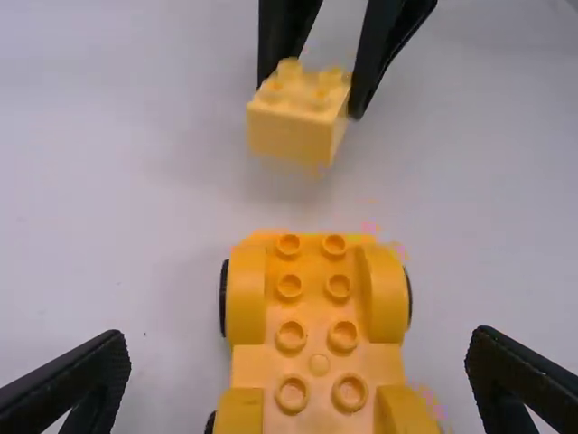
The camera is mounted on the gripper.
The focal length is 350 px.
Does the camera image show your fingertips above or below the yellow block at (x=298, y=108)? Below
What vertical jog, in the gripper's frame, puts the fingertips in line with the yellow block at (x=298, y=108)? Up by 0.053 metres
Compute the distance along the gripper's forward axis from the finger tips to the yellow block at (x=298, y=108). Around 0.060 metres
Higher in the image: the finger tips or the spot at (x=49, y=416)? The finger tips
